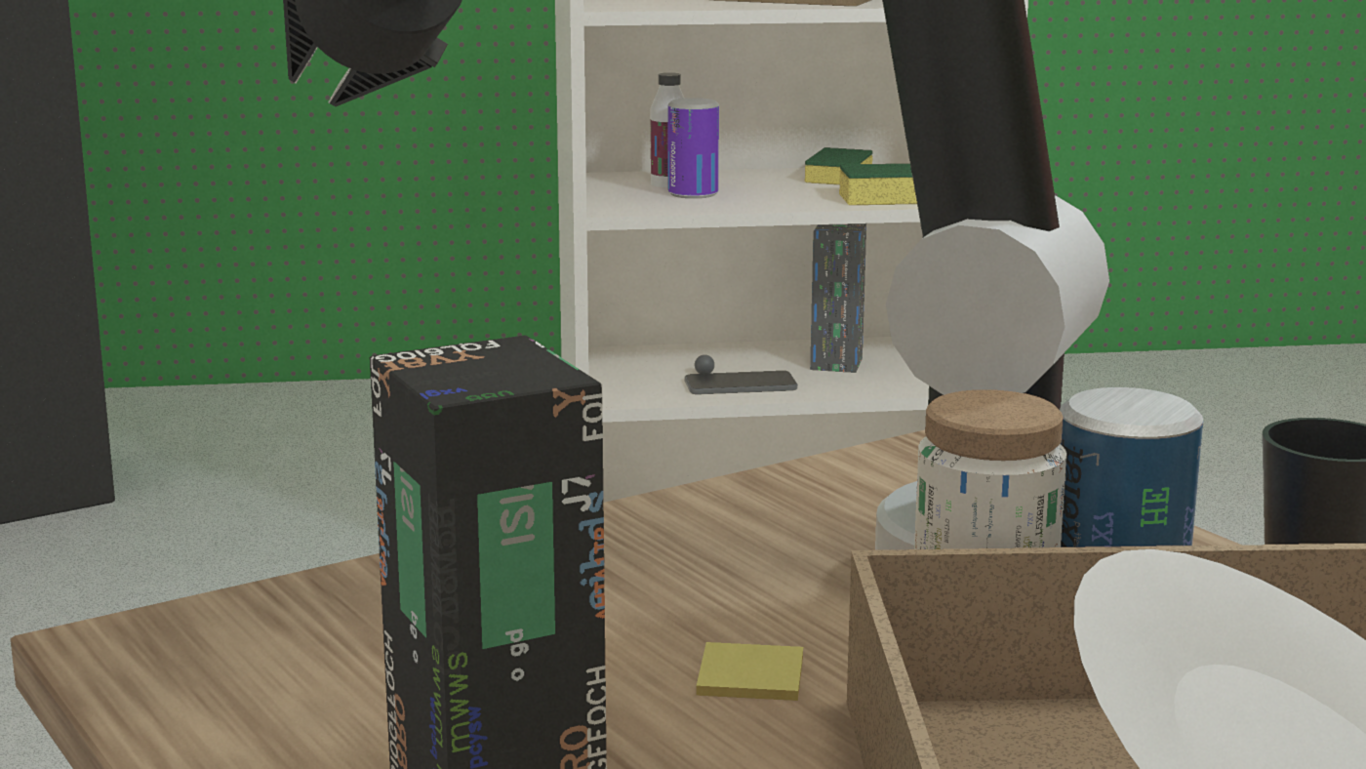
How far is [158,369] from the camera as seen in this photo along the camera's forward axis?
3406 millimetres

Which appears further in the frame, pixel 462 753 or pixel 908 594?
pixel 908 594

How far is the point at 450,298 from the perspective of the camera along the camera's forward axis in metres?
3.44

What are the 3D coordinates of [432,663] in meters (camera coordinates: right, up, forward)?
(-0.095, -0.106, 0.720)

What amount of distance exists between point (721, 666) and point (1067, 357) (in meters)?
2.80

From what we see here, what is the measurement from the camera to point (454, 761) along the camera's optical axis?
2.367ft

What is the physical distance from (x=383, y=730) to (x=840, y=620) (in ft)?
0.80

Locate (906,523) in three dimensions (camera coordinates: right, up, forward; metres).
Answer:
(0.116, -0.072, 0.986)

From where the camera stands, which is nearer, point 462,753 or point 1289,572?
point 462,753

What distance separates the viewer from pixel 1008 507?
0.85m

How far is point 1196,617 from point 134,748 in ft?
1.48

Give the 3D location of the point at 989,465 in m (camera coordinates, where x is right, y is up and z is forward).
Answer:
(0.137, -0.036, 0.851)

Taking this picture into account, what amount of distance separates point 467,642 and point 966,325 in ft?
1.10

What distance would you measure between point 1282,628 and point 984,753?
142 mm

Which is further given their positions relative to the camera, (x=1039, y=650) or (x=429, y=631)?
(x=1039, y=650)

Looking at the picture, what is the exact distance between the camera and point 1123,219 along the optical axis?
3555mm

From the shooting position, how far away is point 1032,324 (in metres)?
0.92

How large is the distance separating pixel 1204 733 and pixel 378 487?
1.070 feet

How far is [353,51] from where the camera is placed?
3.237 feet

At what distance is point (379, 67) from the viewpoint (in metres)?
1.00

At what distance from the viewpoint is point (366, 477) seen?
296.6 cm
